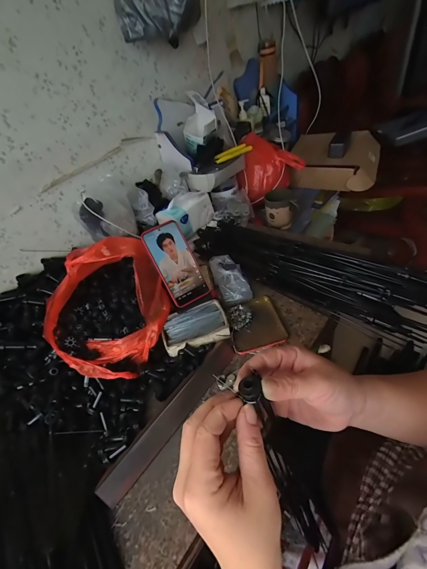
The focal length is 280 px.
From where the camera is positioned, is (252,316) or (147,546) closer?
(147,546)

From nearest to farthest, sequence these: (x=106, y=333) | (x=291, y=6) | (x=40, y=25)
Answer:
(x=106, y=333) → (x=40, y=25) → (x=291, y=6)

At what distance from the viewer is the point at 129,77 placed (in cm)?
77.5

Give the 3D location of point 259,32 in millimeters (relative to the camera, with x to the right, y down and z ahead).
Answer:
(194, -1057, 1166)

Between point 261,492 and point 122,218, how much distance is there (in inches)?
26.84

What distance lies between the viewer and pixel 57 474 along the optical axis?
394 mm

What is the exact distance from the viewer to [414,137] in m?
1.40

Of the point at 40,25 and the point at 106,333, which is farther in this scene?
the point at 40,25

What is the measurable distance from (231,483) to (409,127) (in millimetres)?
1815

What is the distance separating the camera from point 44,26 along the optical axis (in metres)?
0.59

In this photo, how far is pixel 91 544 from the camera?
344 mm

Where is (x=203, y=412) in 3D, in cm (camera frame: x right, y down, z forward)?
(-0.8, 10.2, 22.2)

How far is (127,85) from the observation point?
2.537 feet

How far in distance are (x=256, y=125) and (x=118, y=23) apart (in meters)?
0.60

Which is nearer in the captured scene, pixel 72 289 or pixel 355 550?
pixel 355 550

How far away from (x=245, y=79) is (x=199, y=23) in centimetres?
33.4

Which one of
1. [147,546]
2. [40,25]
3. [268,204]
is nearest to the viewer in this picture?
[147,546]

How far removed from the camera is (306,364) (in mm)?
254

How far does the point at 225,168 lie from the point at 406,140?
1160mm

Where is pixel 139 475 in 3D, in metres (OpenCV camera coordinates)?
(-0.106, 0.275, 0.400)

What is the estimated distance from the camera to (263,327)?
21.69 inches

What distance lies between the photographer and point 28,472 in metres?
0.40

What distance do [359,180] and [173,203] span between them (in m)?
0.65
